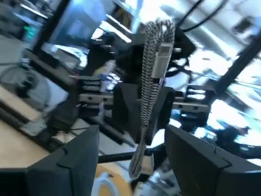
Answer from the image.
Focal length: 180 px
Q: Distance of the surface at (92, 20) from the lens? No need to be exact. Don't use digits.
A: forty-three inches
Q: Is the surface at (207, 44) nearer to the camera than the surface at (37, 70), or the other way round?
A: the surface at (37, 70)
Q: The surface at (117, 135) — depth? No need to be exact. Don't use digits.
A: thirty-seven inches
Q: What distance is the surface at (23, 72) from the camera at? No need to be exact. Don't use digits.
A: sixty-nine inches
